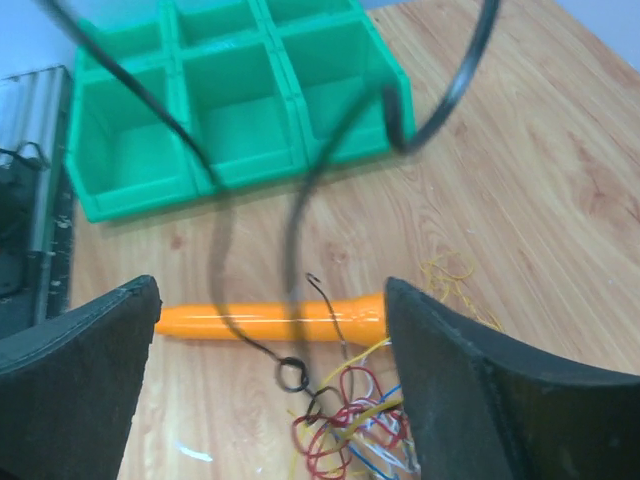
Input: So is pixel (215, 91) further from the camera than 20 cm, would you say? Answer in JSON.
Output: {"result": true}
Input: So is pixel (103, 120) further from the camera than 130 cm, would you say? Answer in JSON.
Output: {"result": false}
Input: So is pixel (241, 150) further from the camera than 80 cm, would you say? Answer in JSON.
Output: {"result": false}
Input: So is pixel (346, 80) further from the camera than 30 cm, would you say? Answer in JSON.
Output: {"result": true}
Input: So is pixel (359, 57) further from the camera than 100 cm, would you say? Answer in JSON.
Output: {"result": false}
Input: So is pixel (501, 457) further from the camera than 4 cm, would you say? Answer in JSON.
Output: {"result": true}
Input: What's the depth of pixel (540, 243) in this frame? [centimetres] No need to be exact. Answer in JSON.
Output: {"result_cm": 43}
